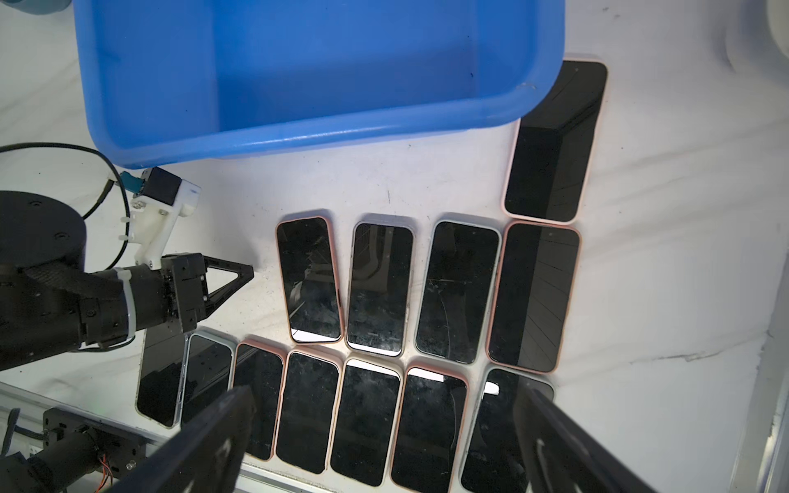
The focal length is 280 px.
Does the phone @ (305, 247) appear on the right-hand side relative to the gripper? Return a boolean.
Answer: false
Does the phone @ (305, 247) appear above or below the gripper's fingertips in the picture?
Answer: above
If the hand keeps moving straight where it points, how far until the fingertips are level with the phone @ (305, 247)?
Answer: ~24cm
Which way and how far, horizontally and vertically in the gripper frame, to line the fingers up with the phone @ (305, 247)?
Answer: left 10cm / down 7cm
